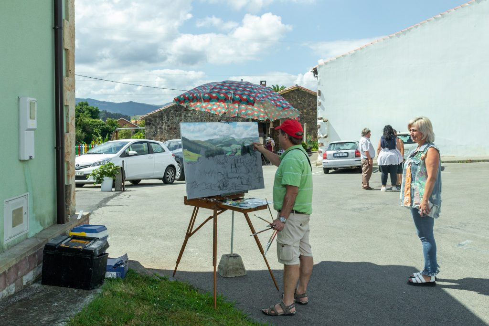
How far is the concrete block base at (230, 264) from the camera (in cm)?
582.0
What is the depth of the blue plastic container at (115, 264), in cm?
520.5
